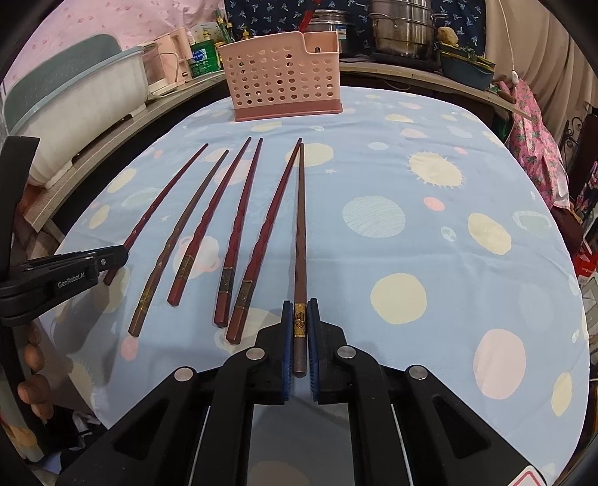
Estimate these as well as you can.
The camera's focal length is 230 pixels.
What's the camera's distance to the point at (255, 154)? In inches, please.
9.8 inches
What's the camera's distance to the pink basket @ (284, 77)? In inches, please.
11.0 inches
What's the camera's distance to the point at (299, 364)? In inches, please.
4.3 inches
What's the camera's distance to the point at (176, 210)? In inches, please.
8.2 inches
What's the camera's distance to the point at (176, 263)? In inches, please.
6.5 inches
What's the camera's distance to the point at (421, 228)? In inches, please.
6.2 inches
